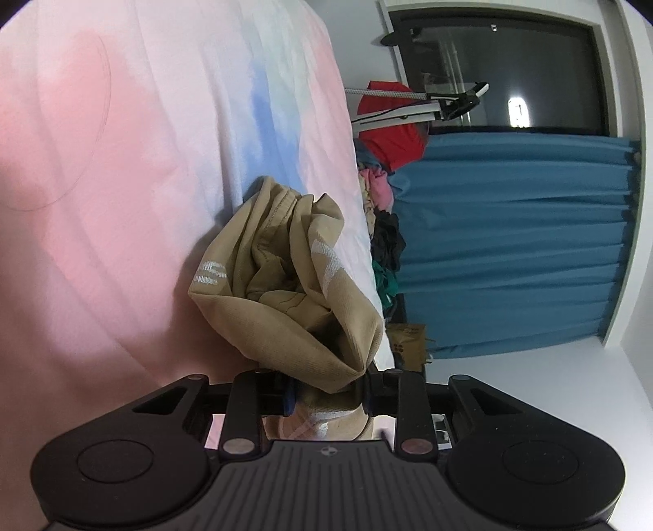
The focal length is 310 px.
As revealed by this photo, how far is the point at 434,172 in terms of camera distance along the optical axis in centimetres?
146.4

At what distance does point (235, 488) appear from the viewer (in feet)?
0.16

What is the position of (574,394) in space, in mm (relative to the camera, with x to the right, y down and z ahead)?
(1752, 766, 1518)

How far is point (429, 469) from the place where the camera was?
0.174 feet

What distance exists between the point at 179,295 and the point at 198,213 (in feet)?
0.15

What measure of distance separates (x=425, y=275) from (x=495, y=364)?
938 millimetres

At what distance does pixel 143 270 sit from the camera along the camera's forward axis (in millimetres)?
109

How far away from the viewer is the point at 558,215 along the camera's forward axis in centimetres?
142.0

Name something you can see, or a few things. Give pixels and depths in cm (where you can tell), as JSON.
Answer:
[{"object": "dark window", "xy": [489, 73]}, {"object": "blue curtain", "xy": [509, 244], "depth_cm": 162.0}, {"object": "pastel pink-and-blue bedsheet", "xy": [102, 163], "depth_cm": 8.7}, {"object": "rack", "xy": [401, 117], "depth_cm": 94.9}]

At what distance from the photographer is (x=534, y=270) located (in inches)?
65.32

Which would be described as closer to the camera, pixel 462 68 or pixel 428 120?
pixel 428 120

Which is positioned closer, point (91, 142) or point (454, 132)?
point (91, 142)

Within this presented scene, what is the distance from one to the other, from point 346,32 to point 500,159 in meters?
1.06

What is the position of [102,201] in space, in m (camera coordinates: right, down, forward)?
(-0.084, -0.031, 0.089)

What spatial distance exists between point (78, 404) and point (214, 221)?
0.380 ft

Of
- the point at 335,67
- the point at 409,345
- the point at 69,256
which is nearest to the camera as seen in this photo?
the point at 69,256

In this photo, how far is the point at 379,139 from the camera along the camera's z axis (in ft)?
3.91

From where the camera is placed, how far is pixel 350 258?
0.49 m
